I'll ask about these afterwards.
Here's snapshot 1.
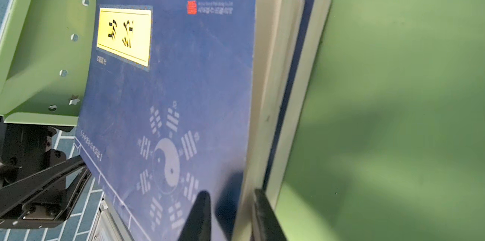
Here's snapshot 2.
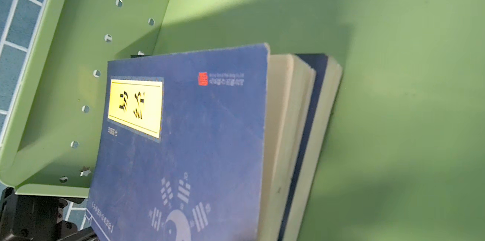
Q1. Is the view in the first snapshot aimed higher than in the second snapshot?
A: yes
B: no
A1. B

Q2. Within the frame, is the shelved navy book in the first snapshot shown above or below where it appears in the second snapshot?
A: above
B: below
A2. A

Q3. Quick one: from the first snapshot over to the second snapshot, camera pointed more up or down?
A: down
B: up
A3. B

